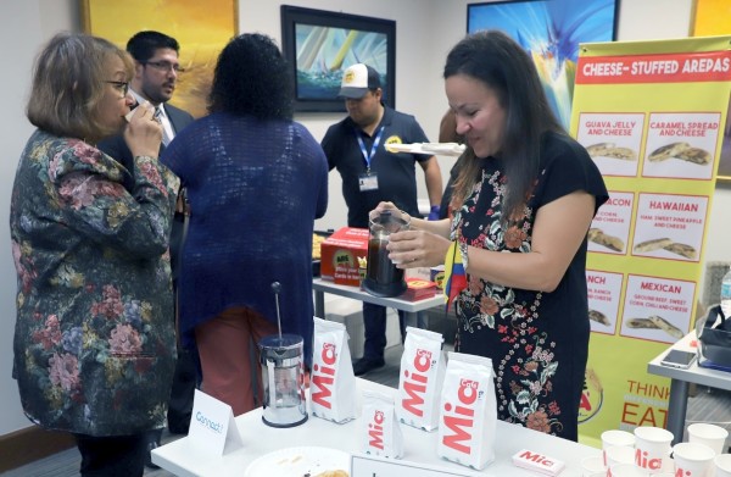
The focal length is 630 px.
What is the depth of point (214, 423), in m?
1.15
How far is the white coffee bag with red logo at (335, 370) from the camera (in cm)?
122.8
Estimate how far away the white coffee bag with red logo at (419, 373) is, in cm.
116.2
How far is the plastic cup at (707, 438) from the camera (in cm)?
95.6
